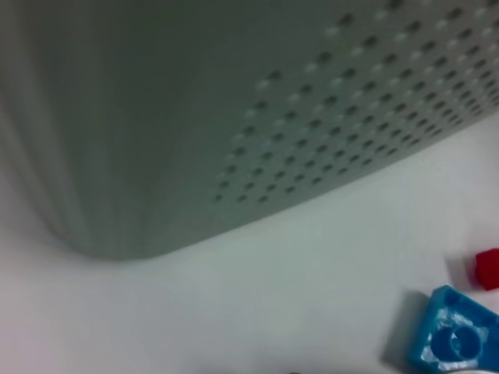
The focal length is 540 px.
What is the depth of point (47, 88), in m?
0.08
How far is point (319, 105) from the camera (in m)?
0.12
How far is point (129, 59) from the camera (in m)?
0.08
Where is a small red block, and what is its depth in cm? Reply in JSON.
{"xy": [487, 259], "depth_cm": 21.5}
